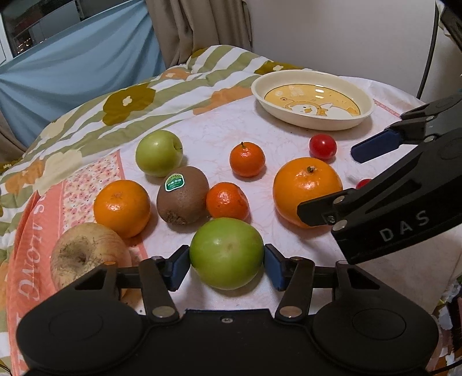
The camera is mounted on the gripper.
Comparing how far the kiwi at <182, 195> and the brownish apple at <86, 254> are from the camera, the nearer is the brownish apple.
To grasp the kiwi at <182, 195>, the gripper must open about 4.4 cm.
